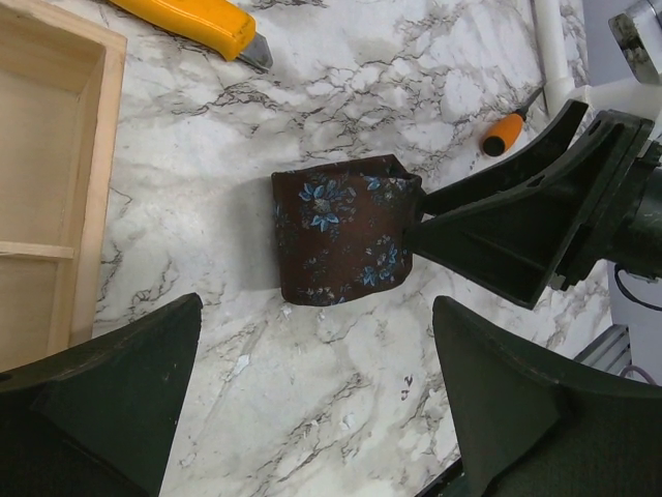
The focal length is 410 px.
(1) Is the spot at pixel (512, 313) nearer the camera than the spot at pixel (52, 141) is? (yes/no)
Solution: No.
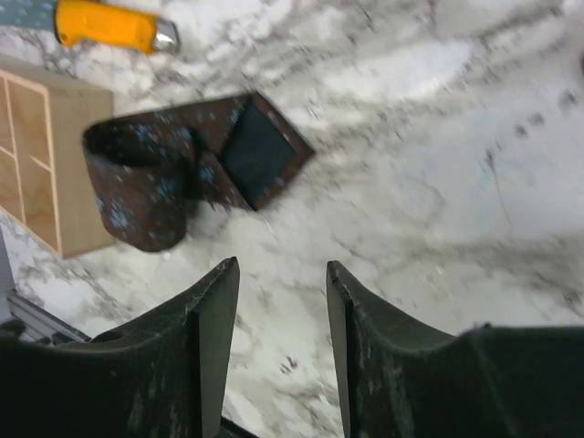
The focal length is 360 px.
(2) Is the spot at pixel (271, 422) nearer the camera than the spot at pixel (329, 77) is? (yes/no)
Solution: No.
